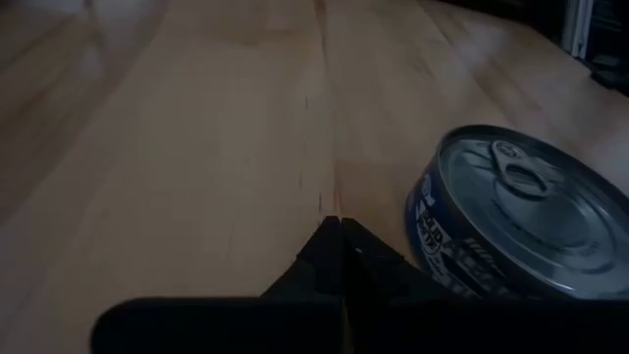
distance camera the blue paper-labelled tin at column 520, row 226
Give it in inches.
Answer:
4.0
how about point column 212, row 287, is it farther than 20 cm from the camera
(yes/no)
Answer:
No.
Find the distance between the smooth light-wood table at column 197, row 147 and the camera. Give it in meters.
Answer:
0.148
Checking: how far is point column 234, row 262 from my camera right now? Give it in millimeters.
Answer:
111
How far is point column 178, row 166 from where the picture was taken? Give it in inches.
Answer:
5.4
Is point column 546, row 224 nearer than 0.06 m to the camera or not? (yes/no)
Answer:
No.
